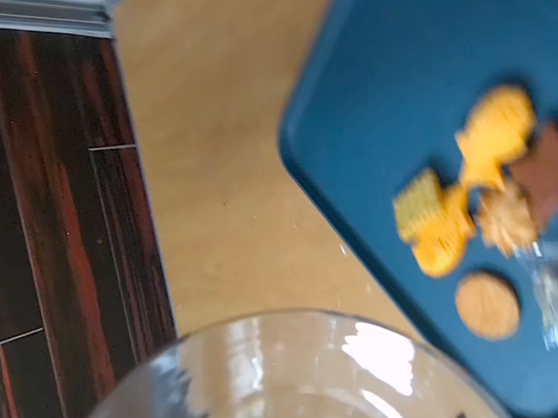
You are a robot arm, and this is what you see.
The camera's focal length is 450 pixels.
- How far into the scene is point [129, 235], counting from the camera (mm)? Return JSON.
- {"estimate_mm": 731}
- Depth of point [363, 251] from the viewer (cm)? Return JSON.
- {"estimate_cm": 37.9}
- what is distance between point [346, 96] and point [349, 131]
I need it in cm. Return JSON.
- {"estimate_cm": 2.7}
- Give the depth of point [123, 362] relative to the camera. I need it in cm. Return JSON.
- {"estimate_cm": 70.4}
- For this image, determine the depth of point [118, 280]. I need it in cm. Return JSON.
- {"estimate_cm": 71.2}
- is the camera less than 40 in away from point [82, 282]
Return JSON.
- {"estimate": true}
